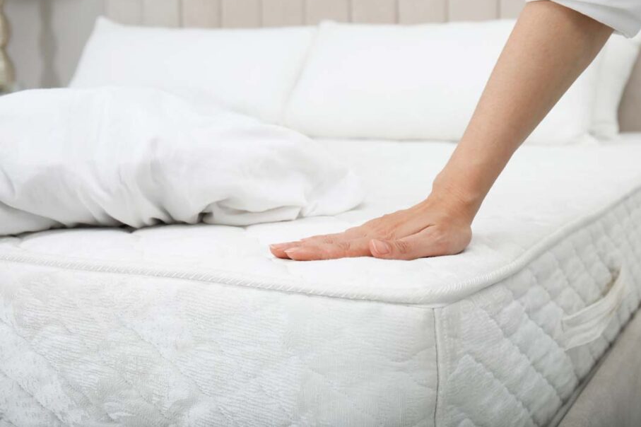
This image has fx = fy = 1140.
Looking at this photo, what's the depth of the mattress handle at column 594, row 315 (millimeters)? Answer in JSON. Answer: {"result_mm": 1298}
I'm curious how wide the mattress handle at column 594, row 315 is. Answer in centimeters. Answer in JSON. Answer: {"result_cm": 3.2}
